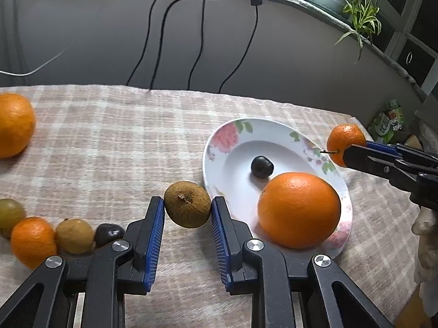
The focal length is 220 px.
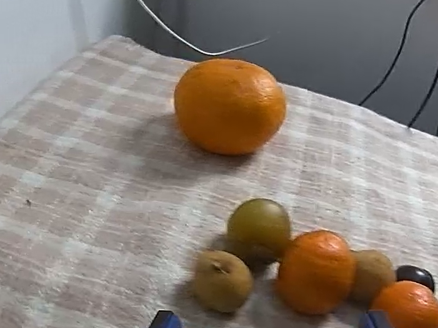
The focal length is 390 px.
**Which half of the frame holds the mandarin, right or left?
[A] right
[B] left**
A

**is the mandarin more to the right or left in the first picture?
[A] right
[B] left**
B

